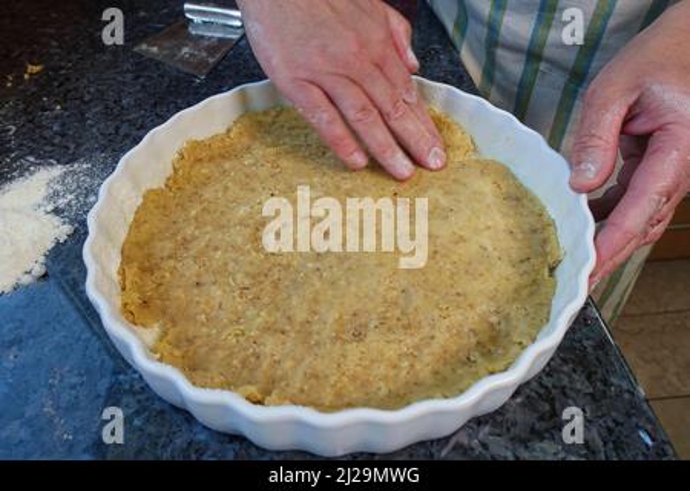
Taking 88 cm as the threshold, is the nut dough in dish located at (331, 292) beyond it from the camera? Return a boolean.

false

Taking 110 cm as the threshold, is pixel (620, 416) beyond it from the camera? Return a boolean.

false

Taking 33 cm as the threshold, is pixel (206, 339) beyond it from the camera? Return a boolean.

true

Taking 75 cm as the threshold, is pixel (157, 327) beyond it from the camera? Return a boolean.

false

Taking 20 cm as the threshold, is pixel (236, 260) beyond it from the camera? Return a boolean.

true

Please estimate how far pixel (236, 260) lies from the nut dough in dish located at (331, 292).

Straight line: 63 mm.

